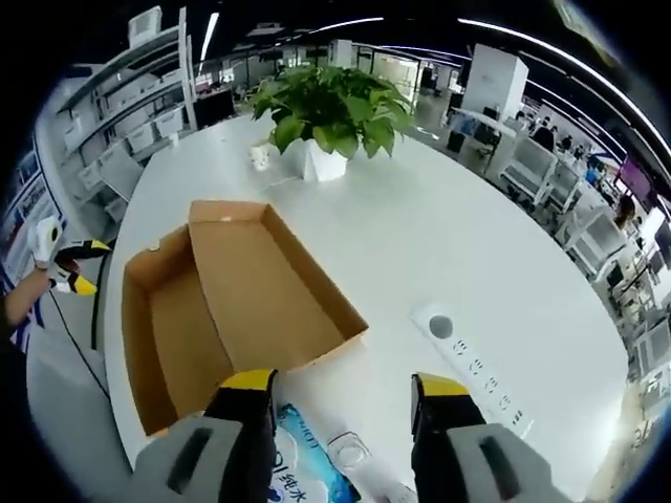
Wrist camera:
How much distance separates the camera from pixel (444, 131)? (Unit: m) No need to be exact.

3.65

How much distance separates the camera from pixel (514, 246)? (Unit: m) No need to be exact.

0.44

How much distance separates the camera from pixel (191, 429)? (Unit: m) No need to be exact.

0.05

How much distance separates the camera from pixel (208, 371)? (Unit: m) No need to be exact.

0.25

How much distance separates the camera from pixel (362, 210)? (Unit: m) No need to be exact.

0.47

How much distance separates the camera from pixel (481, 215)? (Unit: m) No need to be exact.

0.50

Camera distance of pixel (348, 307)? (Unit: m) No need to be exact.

0.28

